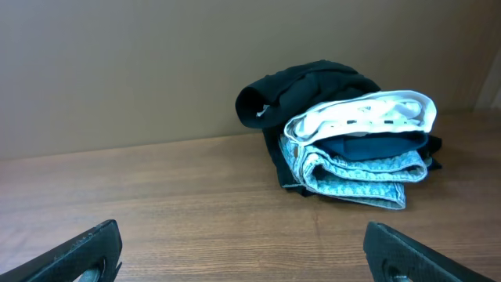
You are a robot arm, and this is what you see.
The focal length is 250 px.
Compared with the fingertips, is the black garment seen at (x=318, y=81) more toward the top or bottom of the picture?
Top.

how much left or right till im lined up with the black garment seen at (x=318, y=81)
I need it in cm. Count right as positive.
10.7

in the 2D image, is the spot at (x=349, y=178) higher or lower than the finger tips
Higher.

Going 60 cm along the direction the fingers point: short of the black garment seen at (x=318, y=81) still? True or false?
False.

